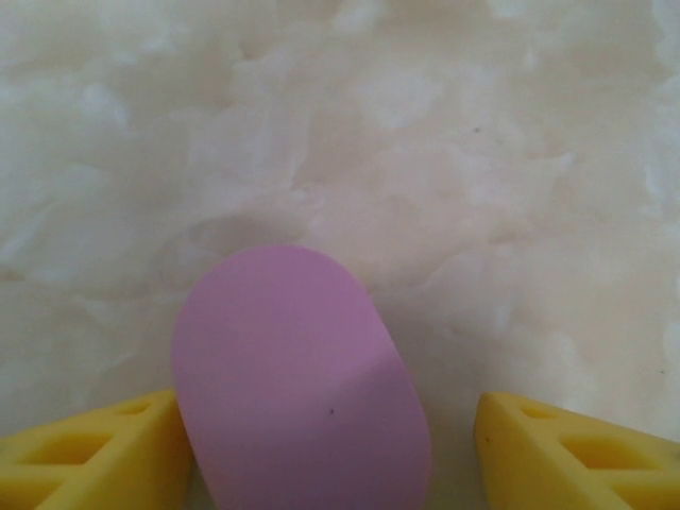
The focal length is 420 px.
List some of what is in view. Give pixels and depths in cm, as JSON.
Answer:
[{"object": "pink case", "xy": [298, 372], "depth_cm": 7.4}]

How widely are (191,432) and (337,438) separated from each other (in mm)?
25

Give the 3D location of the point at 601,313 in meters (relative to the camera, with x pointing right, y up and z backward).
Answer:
(0.067, -0.014, -0.103)

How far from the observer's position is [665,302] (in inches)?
4.12

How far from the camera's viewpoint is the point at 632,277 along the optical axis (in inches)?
4.18

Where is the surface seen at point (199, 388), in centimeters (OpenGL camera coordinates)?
(-2.4, -2.3, -7.4)

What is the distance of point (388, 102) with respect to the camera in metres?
0.118

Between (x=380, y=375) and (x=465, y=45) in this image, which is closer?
(x=380, y=375)

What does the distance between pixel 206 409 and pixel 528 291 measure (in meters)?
0.080

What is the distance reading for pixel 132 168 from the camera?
11.1cm

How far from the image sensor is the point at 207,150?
113 millimetres

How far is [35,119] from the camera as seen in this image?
114 millimetres

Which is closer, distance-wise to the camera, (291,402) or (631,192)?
(291,402)

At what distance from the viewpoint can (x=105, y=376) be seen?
9.6 centimetres

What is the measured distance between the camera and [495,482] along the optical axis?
82 mm

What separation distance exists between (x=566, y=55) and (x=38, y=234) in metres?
0.157

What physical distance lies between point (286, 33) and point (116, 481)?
0.392 feet

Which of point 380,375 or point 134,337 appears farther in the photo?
point 134,337
